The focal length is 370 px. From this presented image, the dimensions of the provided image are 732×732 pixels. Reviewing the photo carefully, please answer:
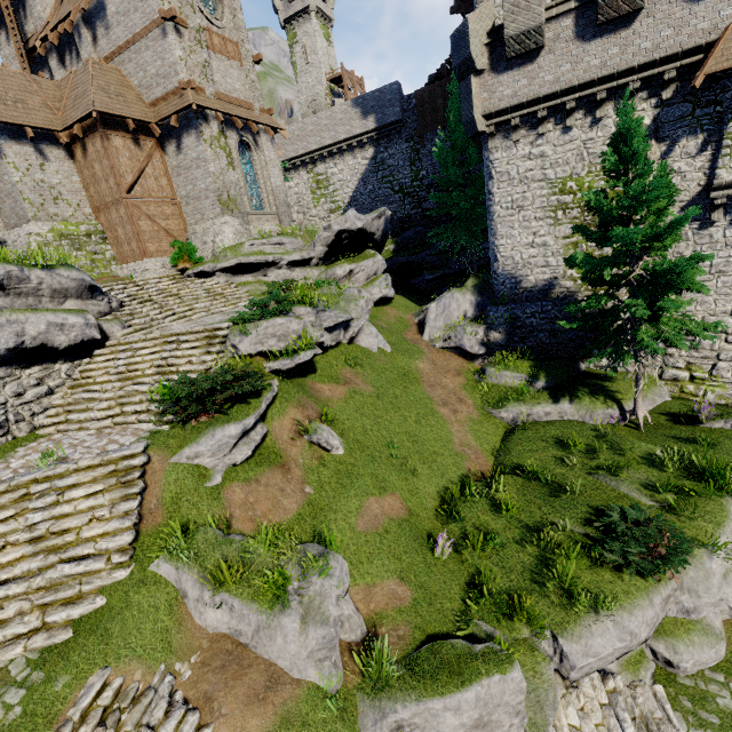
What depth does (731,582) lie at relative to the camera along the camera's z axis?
9.02 meters

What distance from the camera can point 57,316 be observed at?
36.0 ft

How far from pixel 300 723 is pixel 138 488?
529cm

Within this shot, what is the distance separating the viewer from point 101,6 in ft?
60.4

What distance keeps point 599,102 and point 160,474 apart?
19232mm

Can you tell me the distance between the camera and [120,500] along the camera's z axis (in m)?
7.73

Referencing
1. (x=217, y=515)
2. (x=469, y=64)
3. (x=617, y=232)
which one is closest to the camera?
(x=217, y=515)

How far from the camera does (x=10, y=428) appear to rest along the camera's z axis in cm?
1014

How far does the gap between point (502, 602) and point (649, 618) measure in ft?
10.8

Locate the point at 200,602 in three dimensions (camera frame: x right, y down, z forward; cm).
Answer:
(-300, 429, 664)

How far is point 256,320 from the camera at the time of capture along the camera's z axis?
11875mm

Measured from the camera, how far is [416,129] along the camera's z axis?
28.9 m

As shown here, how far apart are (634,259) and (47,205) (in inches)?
1001

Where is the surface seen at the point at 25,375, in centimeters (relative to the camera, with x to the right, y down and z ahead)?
(-991, 28, 1066)

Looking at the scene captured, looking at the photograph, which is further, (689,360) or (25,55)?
(25,55)

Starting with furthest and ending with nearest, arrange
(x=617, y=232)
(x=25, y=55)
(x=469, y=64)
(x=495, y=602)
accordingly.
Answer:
(x=25, y=55) → (x=469, y=64) → (x=617, y=232) → (x=495, y=602)

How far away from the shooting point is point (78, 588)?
657 centimetres

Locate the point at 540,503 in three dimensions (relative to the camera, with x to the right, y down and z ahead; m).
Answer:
(5.32, 4.21, 11.17)

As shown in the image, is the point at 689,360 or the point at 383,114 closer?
the point at 689,360

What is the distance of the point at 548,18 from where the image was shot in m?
13.5

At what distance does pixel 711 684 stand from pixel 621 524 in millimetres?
3971

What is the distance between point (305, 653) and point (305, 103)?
216ft

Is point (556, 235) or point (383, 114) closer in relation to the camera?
point (556, 235)
